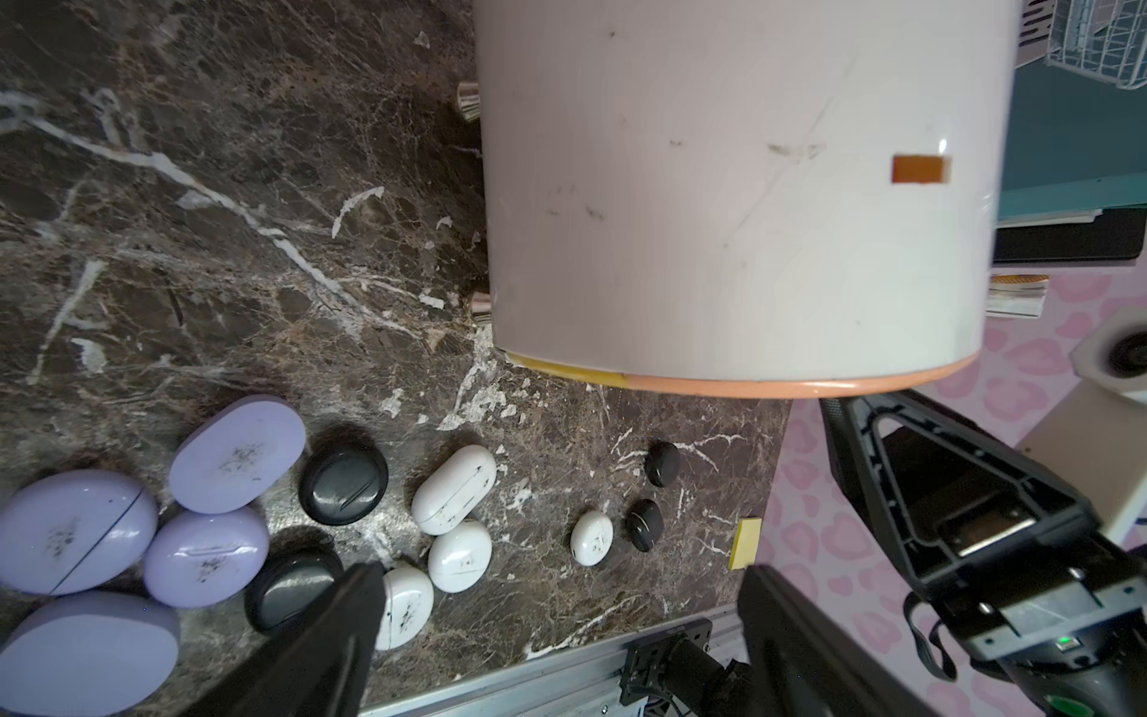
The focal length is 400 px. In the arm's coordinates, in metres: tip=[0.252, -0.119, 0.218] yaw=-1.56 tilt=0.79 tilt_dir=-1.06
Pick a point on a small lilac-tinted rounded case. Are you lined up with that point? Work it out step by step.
Small lilac-tinted rounded case: pixel (205, 556)
Going straight down, the gripper lands at: (341, 412)
Gap right in the image ≈ -0.069 m
Gap up in the image ≈ -0.054 m
Image right, in the arm's axes = (cos(yaw), sin(yaw)) = (cos(-1.56), sin(-1.56)) = (0.011, -1.000)
Image up, in the arm's axes = (-sin(yaw), cos(yaw)) = (1.000, 0.011)
Move = gap right × image right + gap up × image up = -0.069 × (0.011, -1.000) + (-0.054) × (1.000, 0.011) = (-0.055, 0.068) m
Target = tip + move = (0.252, -0.119) + (-0.055, 0.068) = (0.197, -0.051) m
Distance to move = √((-0.055)² + 0.068²) = 0.087 m
Lined up (within 0.02 m)? 0.087 ≥ 0.02, so no
